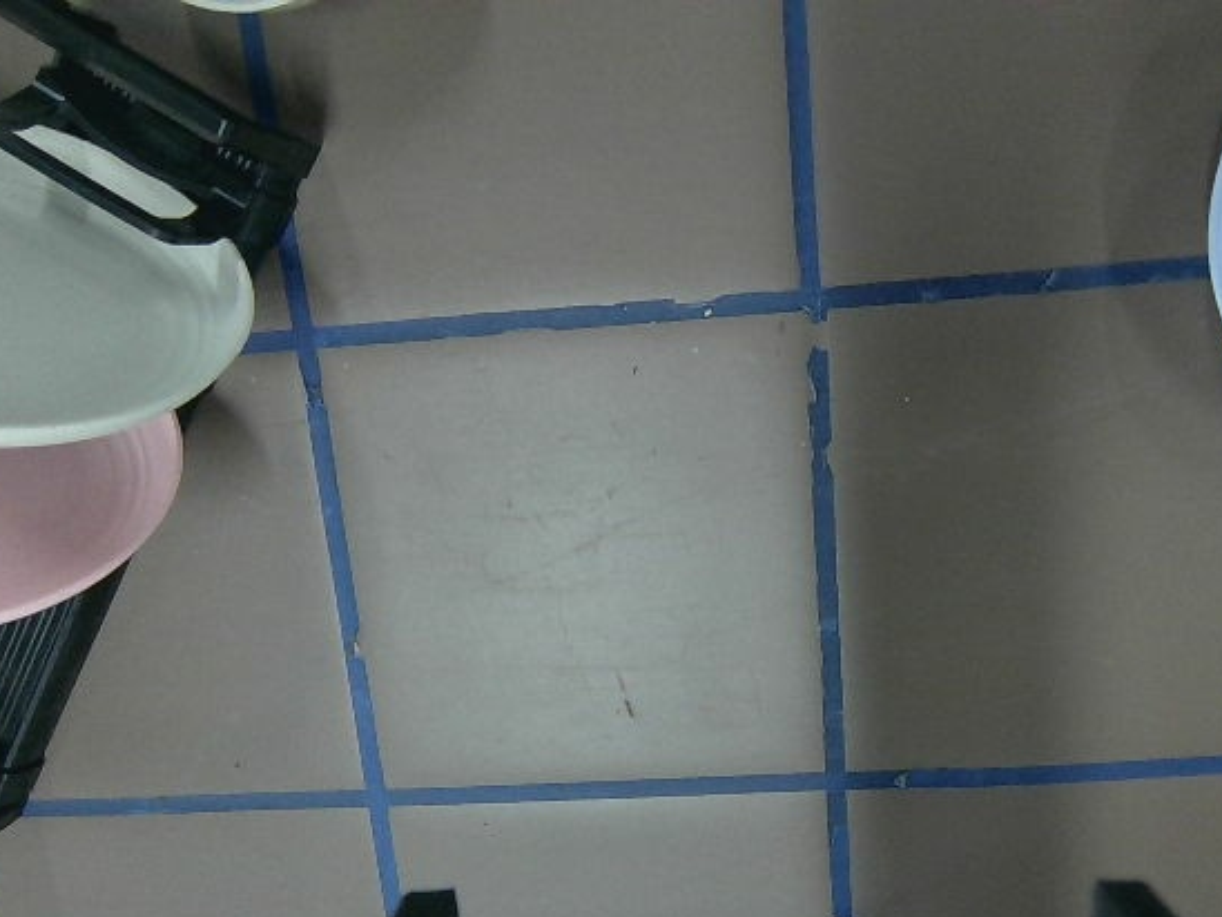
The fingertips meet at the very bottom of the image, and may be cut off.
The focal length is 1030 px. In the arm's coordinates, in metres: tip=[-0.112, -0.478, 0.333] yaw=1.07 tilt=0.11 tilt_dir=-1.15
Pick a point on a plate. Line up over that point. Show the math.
Plate: at (59, 514)
Going straight down, the gripper lands at: (763, 516)
Gap right in the image ≈ -0.293 m
Gap up in the image ≈ 0.020 m
Image right, in the arm's axes = (cos(yaw), sin(yaw)) = (cos(1.07), sin(1.07)) = (0.480, 0.877)
Image up, in the arm's axes = (-sin(yaw), cos(yaw)) = (-0.877, 0.480)
Move = gap right * image right + gap up * image up = -0.293 * (0.480, 0.877) + 0.020 * (-0.877, 0.480) = (-0.158, -0.247) m
Target = tip + move = (-0.112, -0.478) + (-0.158, -0.247) = (-0.270, -0.725) m
Distance to move = sqrt((-0.158)^2 + (-0.247)^2) = 0.293 m
Lined up before the move (within 0.02 m)? 0.293 >= 0.02, so no
